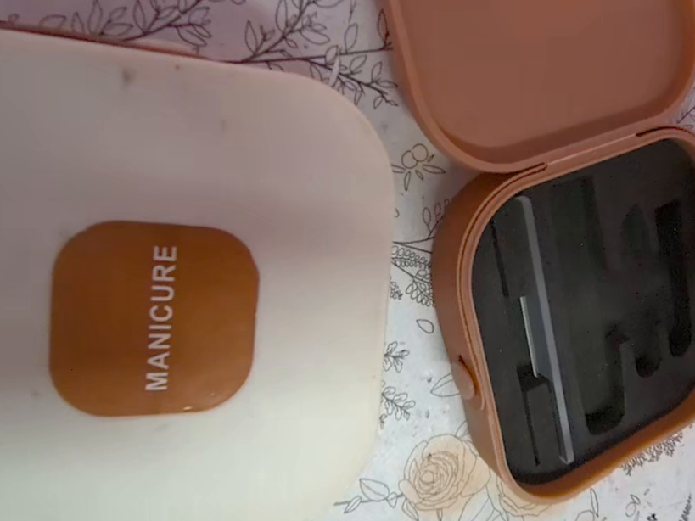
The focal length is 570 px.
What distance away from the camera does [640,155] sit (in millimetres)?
173

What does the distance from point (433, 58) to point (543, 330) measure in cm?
8.7

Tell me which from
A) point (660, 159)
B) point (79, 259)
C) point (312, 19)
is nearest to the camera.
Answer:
point (79, 259)

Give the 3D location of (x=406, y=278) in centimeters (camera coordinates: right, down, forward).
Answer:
(1.9, 0.5, 17.3)

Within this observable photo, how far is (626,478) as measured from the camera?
0.709ft

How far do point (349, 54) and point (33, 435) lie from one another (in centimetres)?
10.8

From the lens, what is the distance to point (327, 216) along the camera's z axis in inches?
5.27

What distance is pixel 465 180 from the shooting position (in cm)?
17.1

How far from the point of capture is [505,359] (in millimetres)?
176

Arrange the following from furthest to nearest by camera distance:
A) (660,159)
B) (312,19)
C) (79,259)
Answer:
(660,159) → (312,19) → (79,259)

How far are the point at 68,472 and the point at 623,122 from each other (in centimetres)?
17.8

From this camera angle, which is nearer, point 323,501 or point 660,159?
point 323,501

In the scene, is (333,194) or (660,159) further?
(660,159)

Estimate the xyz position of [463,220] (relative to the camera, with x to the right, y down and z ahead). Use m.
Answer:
(0.035, -0.011, 0.163)

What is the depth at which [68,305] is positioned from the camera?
124 millimetres

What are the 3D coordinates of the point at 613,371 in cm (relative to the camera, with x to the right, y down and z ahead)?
(9.3, 3.7, 18.8)

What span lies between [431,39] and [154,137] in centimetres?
8.0

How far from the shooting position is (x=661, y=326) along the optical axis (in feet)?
0.624

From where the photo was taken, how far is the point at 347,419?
0.484 ft

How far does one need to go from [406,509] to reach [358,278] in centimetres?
9.0

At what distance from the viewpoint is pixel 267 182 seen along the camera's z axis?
0.129 m

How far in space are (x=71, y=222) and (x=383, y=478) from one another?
116 mm

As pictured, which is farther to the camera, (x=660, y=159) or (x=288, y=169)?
(x=660, y=159)
